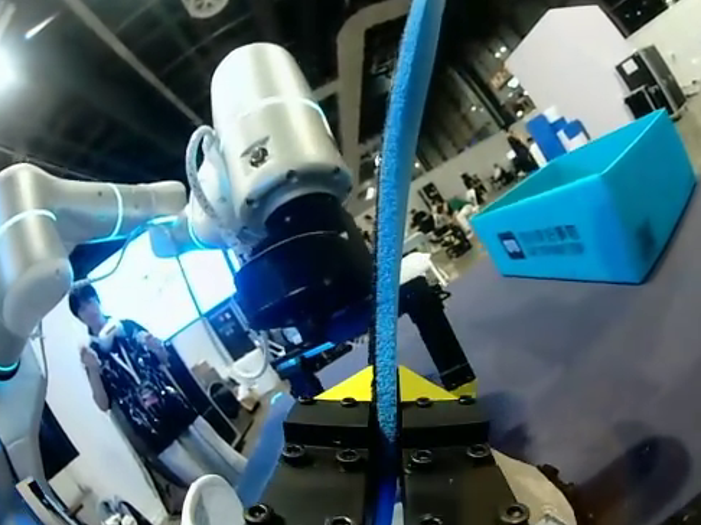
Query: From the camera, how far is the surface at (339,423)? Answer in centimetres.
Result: 7.6 centimetres
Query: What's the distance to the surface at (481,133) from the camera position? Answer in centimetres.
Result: 636.0 centimetres
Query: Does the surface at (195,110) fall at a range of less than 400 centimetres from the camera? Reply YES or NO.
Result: NO
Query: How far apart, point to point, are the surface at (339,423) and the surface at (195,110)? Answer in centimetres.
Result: 638.5 centimetres
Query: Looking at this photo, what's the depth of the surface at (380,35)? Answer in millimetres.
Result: 4959 millimetres
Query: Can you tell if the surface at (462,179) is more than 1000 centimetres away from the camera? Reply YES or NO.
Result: NO
